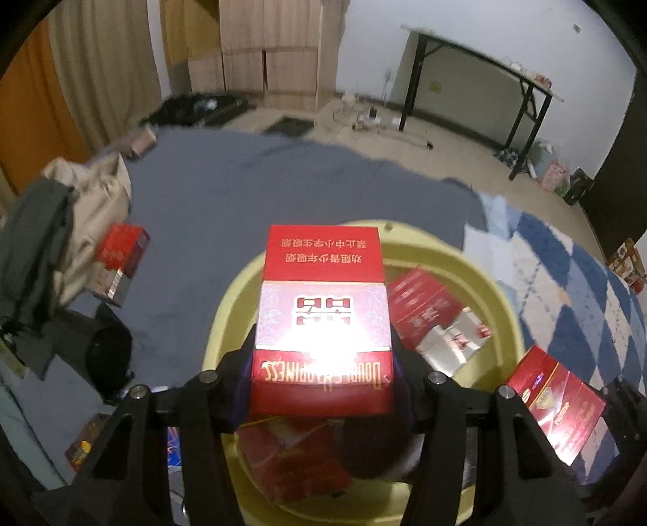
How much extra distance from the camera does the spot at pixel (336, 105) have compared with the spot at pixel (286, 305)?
Seen from the camera, the spot at pixel (336, 105) lies further off than the spot at pixel (286, 305) by about 1439 millimeters.
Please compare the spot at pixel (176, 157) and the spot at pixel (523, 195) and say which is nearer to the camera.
Of the spot at pixel (523, 195) and the spot at pixel (176, 157), the one nearer the lens is the spot at pixel (176, 157).
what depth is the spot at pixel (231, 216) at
The depth at the spot at pixel (231, 216) is 258 millimeters.
